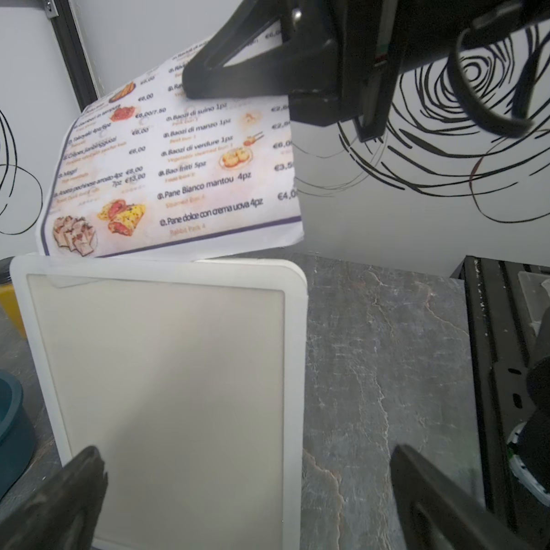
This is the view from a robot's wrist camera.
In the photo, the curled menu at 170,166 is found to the left of the gripper.
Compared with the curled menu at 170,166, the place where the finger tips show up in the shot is lower.
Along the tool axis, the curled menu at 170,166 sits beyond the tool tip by 10.6 cm.
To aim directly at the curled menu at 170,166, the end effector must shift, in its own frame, up.
